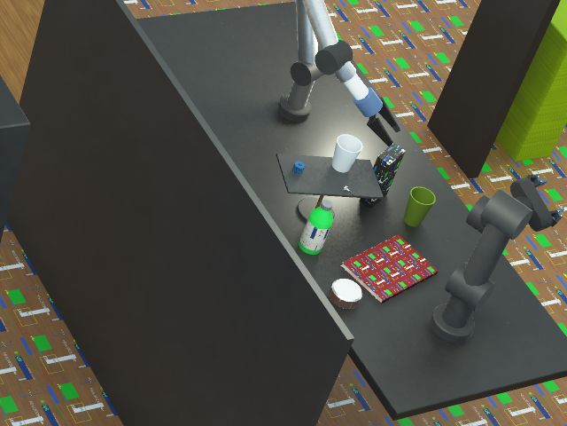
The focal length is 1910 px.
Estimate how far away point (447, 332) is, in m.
5.046
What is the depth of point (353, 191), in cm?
518.9
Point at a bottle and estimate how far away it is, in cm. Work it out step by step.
Position in the image: (316, 228)
Edges: (306, 222), (328, 230)
Size in pixels = √((328 - 306)² + (230 - 222)²) = 23 px
Physical size ≈ 6.2 cm
Depth = focal length · physical size / size in pixels = 1910 · 6.2 / 23 = 514.9 cm
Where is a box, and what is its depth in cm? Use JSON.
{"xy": [385, 171], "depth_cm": 528.8}
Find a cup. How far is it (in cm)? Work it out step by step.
Position in the image: (418, 206)
Edges: (408, 224), (426, 188)
Size in pixels = √((426 - 408)² + (224 - 188)²) = 40 px
Physical size ≈ 11.4 cm
Depth = focal length · physical size / size in pixels = 1910 · 11.4 / 40 = 544.4 cm
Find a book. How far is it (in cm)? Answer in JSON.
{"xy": [389, 269], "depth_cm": 519.1}
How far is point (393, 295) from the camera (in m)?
5.129
